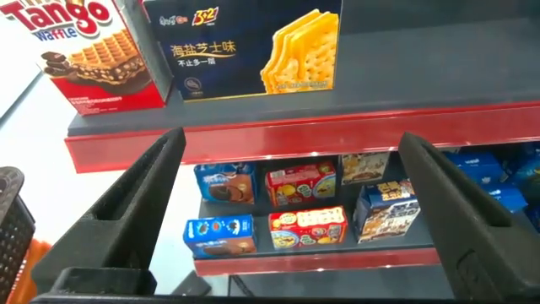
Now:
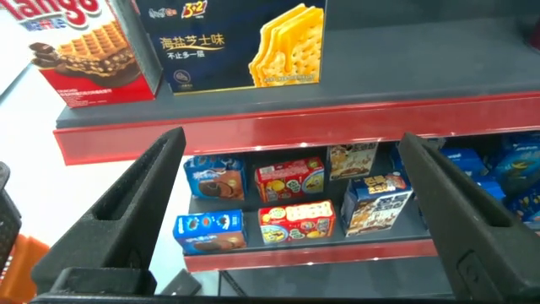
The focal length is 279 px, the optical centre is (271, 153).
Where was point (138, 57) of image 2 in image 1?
[149, 65]
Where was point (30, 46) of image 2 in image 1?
[42, 56]
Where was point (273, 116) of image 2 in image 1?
[286, 124]
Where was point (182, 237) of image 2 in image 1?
[192, 242]
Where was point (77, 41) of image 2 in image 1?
[88, 50]
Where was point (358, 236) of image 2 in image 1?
[370, 243]
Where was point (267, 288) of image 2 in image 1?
[276, 292]
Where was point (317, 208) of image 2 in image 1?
[329, 213]
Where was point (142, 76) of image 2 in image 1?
[152, 84]
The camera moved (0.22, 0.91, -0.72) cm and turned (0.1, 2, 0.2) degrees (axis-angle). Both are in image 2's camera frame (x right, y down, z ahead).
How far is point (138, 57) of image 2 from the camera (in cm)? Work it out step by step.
In image 1: (149, 65)
Lens distortion: small
With the camera's turn undone = (149, 65) rotated by (-0.1, -2, -0.2) degrees = (137, 65)
Parallax in y = 65 − 57 = 8 px, too small to triangulate
Depth ≈ 25.2 cm
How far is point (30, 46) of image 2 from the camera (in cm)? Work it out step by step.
In image 1: (42, 56)
Lens distortion: small
With the camera's turn undone = (42, 56) rotated by (-0.1, -2, -0.2) degrees = (25, 54)
Parallax in y = 54 − 46 = 8 px, too small to triangulate
Depth ≈ 23.9 cm
